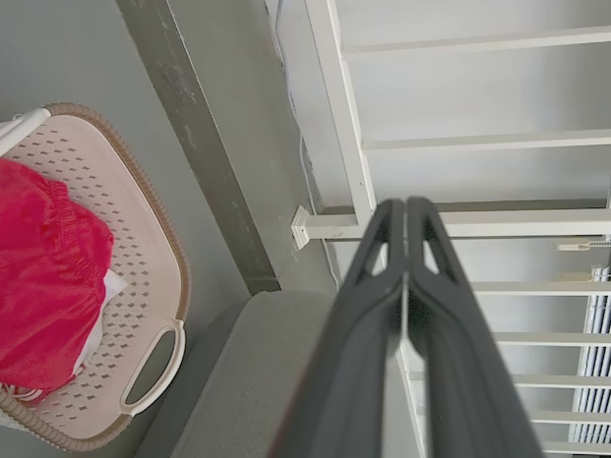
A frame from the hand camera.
### Kindly provide the distance between point (544, 393) and point (516, 125). I need it in centimeters. Format: JSON
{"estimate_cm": 79.6}

### Estimate how far from the lens point (168, 42) is. I need it in centimeters. Format: JSON
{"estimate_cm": 69.9}

### What depth does the camera see point (478, 154) at, in centimeters? Format: JSON
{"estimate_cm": 105.3}

